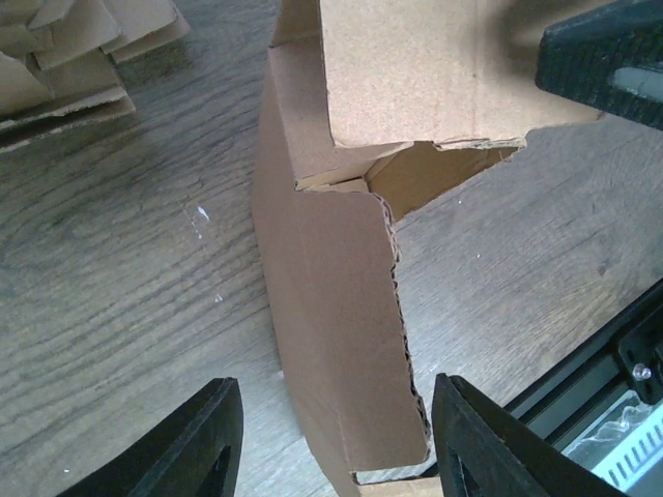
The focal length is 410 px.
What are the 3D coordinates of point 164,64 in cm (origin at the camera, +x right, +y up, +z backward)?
(-12.8, 13.9, -29.9)

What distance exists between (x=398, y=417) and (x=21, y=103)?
279mm

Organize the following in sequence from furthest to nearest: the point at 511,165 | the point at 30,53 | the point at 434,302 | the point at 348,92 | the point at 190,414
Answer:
the point at 511,165 > the point at 434,302 > the point at 30,53 > the point at 348,92 > the point at 190,414

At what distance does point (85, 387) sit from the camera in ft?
0.877

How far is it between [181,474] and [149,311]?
0.245 meters

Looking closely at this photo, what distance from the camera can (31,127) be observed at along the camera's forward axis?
22.8cm

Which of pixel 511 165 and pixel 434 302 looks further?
pixel 511 165

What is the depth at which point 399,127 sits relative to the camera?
0.099 m

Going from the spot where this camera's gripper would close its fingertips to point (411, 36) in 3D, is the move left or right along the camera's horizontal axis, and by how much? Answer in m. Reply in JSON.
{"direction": "right", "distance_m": 0.017}

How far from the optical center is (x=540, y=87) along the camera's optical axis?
0.094 meters

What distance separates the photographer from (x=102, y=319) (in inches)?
10.76

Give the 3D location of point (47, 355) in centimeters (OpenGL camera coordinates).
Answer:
(-18.9, -6.8, -26.3)

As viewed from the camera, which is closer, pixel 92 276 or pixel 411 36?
pixel 411 36

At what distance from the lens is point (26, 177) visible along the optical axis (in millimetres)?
269

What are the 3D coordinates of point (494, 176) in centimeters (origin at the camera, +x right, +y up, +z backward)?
(14.3, 6.8, -36.3)

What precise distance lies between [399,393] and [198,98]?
0.274 metres

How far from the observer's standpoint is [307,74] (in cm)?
13.2

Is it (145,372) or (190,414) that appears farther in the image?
(145,372)

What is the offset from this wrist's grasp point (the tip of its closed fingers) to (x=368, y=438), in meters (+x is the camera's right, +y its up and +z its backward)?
(0.009, -0.020, -0.023)

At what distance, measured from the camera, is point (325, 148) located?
0.423 feet

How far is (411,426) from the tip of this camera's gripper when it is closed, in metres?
0.028

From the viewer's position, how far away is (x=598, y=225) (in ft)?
1.272

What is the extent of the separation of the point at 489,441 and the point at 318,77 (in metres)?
0.115

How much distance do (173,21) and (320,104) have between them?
0.207 m

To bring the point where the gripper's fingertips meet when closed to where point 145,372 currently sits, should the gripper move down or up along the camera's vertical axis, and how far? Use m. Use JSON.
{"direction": "down", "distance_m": 0.048}

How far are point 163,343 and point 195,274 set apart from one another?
52 mm

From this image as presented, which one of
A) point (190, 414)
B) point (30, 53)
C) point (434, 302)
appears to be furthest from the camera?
point (434, 302)
